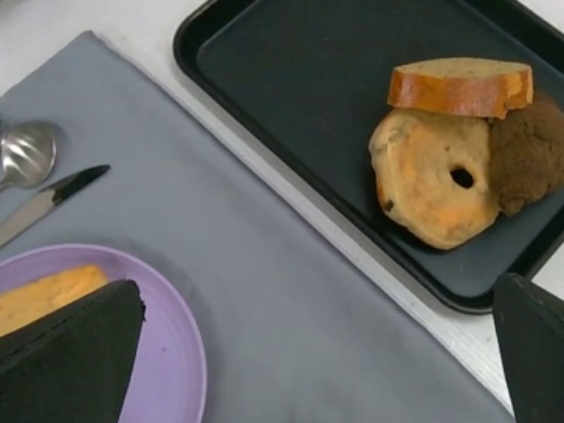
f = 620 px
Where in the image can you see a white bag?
No white bag in this image.

Along the viewing direction, how far away is the spot at pixel [3, 237]?
47.5 cm.

Find any tray. Give the pixel, then the depth in cm.
[306, 39], 52.2 cm

